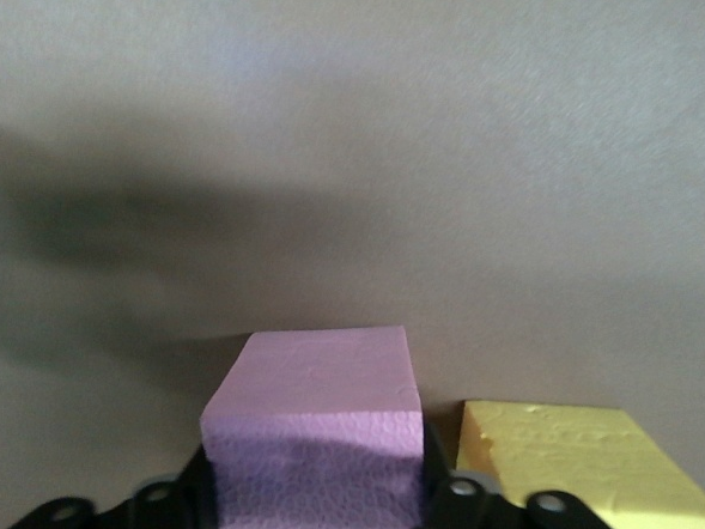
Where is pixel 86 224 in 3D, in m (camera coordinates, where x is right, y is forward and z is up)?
(-0.102, 0.177, 0.015)

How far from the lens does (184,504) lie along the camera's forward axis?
0.355ft

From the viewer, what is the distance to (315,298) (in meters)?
0.18

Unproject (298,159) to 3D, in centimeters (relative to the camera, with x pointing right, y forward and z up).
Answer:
(-1.9, 16.8, 3.8)

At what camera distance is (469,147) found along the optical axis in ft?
0.54

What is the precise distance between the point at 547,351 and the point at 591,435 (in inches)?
1.32

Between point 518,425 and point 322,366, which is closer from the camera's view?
point 322,366

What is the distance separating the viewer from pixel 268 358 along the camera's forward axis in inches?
6.30

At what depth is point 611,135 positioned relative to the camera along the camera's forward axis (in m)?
0.16

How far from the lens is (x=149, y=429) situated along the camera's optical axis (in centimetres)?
19.6

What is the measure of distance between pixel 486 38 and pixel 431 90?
0.080 feet

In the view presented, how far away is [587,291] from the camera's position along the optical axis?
174mm

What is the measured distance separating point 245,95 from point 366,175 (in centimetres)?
5.1

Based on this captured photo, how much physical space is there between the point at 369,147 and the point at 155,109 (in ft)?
0.26

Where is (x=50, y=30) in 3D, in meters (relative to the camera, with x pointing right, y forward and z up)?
(-0.106, 0.163, 0.082)

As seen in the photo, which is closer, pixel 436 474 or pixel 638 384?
pixel 436 474

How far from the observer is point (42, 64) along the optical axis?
0.17 meters

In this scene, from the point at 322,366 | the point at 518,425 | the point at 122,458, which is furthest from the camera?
the point at 122,458

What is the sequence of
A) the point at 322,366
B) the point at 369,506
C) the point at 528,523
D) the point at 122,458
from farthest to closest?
the point at 122,458 → the point at 322,366 → the point at 369,506 → the point at 528,523

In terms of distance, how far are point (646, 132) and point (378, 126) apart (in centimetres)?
9.4

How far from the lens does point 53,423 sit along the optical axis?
19.8 cm

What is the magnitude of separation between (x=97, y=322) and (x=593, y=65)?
20.8cm

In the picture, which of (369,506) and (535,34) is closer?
(369,506)
